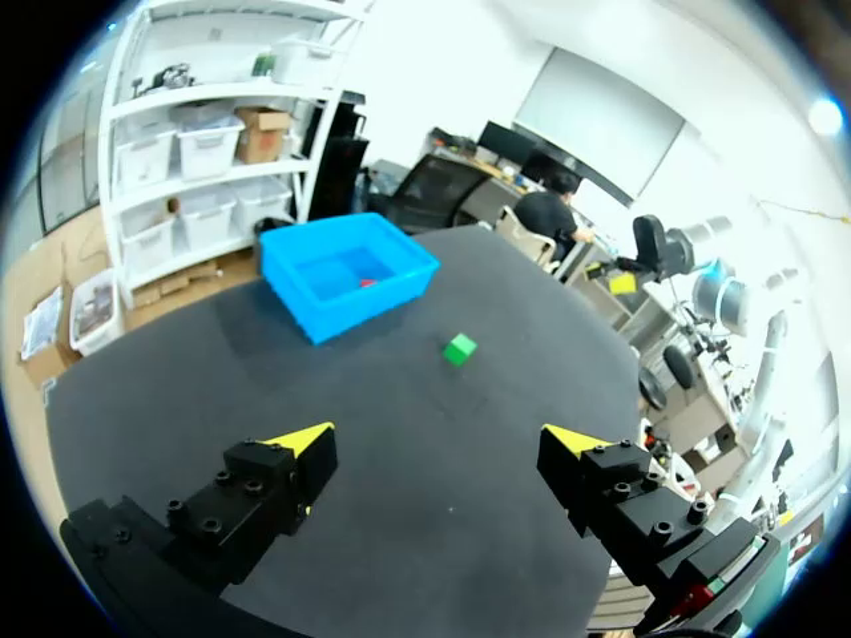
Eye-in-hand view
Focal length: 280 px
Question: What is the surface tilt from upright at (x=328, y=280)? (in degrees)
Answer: 88°

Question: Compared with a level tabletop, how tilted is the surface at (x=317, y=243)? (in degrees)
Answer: 85°

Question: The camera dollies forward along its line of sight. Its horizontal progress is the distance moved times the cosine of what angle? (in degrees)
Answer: 39°

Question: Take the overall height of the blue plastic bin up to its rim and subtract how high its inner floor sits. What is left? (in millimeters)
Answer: 68 millimeters

